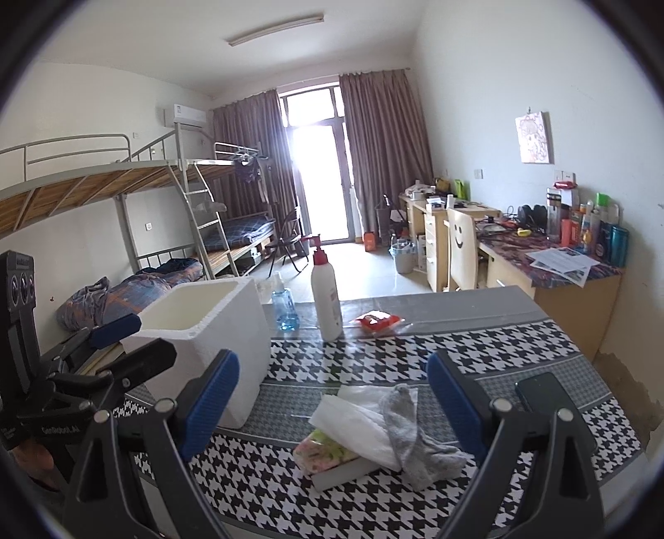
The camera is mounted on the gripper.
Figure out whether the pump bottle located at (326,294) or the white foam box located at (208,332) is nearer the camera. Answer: white foam box
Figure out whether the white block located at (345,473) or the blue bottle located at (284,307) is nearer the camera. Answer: white block
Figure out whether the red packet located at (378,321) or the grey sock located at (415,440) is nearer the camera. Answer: grey sock
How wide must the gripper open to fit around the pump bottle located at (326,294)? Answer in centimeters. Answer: 4
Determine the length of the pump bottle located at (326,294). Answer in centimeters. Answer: 20
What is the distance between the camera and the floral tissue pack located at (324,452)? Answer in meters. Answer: 0.24
